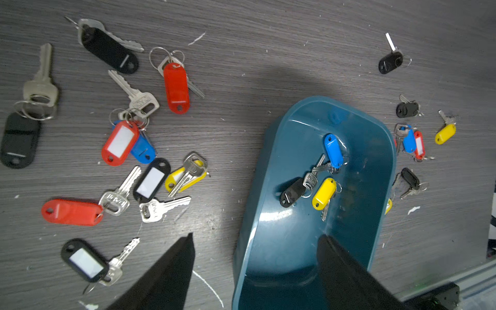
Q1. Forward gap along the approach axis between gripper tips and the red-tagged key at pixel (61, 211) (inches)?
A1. 2.4 inches

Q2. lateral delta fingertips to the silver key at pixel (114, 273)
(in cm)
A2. Left 14.7 centimeters

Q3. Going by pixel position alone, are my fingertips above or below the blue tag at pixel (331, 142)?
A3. Below

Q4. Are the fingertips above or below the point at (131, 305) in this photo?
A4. Above

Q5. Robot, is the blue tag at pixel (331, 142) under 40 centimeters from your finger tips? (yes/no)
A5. Yes

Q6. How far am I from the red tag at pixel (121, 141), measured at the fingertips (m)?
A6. 0.159 meters

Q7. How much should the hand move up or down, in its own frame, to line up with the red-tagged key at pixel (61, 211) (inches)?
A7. Down 1.4 inches

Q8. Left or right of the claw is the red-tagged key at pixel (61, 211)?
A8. Left

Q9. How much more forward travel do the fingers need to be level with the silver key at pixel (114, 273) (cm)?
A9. 4.7 centimeters

